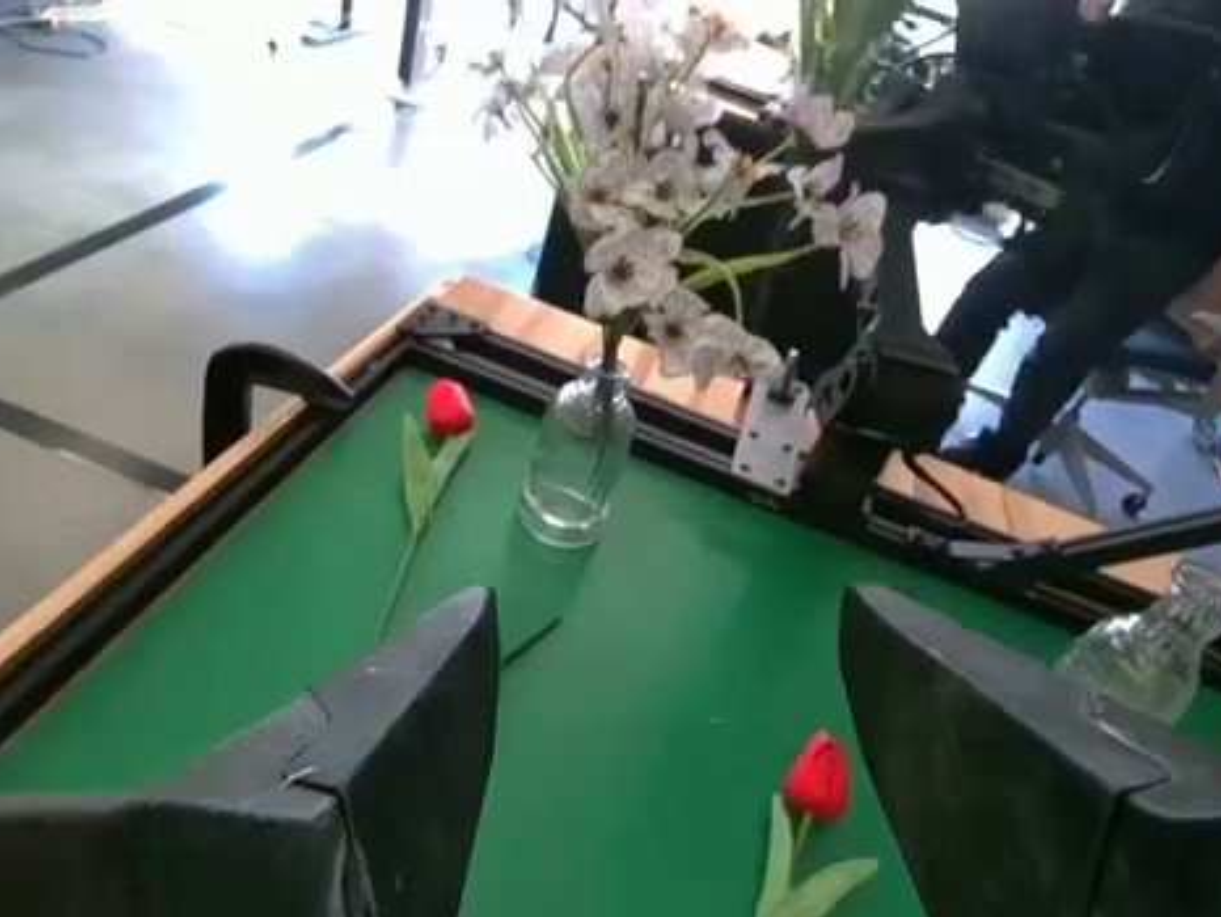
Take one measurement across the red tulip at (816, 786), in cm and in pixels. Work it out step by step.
True size ≈ 4.3 cm
Endpoints: (816, 734), (816, 818)
Apparent size = 818 − 734 = 84 px
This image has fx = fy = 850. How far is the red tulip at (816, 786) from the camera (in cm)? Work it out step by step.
Distance = focal length × true size / apparent size = 850 × 4.3 / 84 = 43.5 cm
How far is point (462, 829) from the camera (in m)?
0.087
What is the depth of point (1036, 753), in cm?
6.6
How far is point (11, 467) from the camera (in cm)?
159.6
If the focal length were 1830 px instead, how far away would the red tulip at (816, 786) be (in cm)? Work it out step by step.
Distance = focal length × true size / apparent size = 1830 × 4.3 / 84 = 93.7 cm
